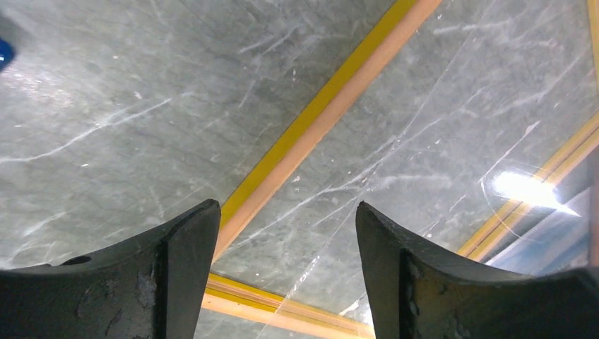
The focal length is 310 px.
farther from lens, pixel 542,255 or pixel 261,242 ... pixel 542,255
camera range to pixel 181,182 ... 210 millimetres
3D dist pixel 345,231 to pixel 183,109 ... 188 millimetres
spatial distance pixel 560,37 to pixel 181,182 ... 363 millimetres
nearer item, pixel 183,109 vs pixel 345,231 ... pixel 183,109
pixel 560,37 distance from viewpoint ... 285 millimetres
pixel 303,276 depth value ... 308 millimetres
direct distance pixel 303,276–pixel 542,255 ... 468 millimetres
